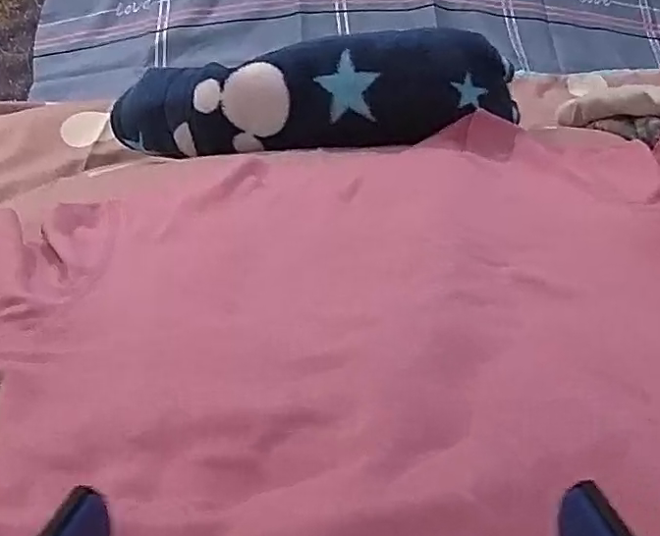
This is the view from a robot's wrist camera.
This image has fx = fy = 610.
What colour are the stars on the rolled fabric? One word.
Blue

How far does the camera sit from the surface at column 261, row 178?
about 42.9 cm

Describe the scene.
A pink garment is spread out flat on a dotted cloth, with a rolled dark navy fabric patterned with stars and pale spots lying behind it. A grey-blue cloth with lines and lettering is at the back, and two dark gripper tips show at the bottom edge.

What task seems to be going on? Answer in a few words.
Folding laundry

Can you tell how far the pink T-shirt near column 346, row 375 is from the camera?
about 24.5 cm

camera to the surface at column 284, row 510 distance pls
about 18.8 cm

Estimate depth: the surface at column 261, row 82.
about 47.9 cm

